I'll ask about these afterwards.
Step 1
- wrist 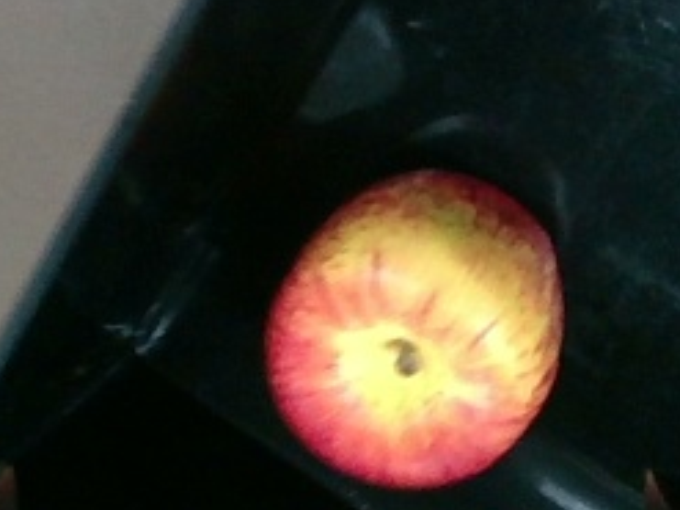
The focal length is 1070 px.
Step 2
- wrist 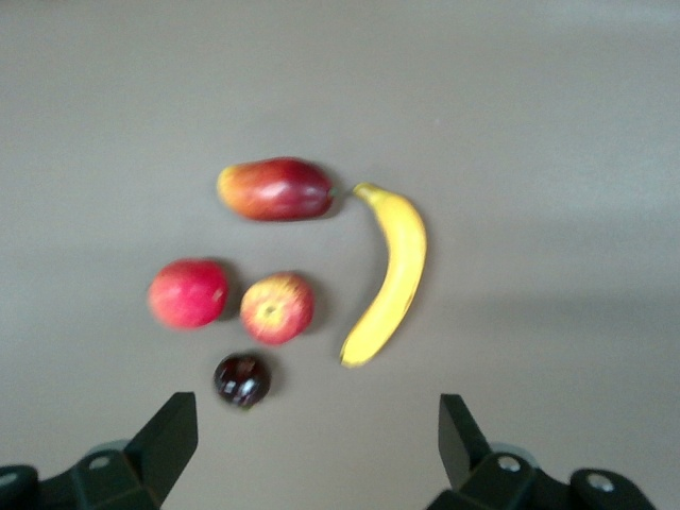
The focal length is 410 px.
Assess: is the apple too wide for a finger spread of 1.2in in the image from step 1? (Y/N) Y
